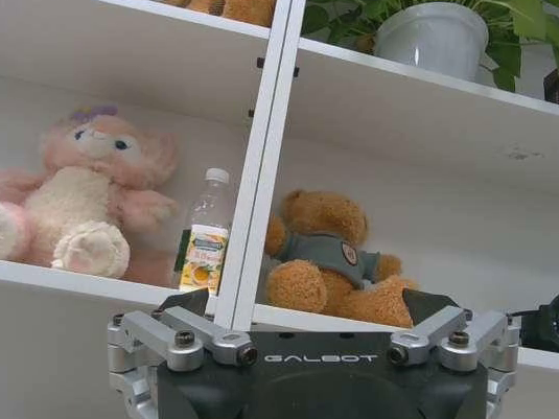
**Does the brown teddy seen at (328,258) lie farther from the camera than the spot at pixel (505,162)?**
nope

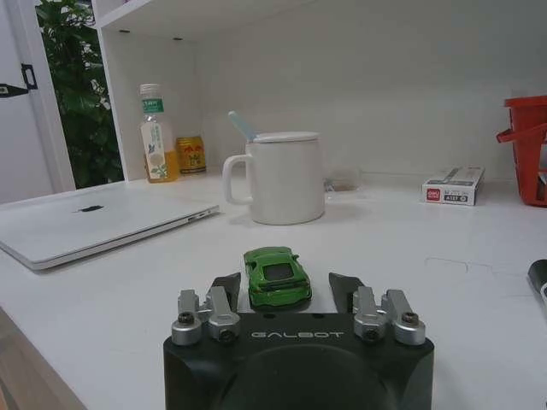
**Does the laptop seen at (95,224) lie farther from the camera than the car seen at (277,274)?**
yep

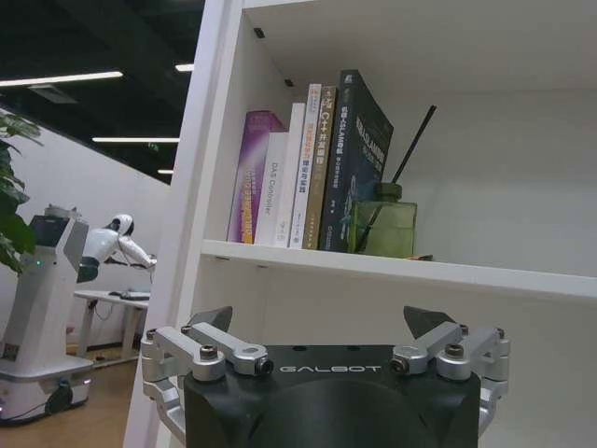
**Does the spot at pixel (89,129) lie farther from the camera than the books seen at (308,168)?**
yep

